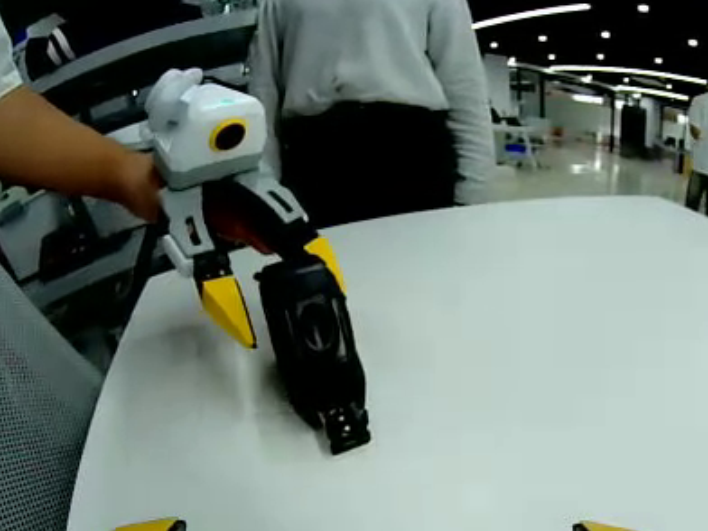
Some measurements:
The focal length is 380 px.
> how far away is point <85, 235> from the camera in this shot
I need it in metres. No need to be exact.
1.03 metres.
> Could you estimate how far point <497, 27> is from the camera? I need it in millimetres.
4849 millimetres.
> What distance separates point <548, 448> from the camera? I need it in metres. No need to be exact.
0.17 metres.
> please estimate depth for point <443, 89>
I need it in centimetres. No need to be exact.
72 centimetres.
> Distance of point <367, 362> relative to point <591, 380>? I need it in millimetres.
165 millimetres.
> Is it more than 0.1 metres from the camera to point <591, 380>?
Yep.
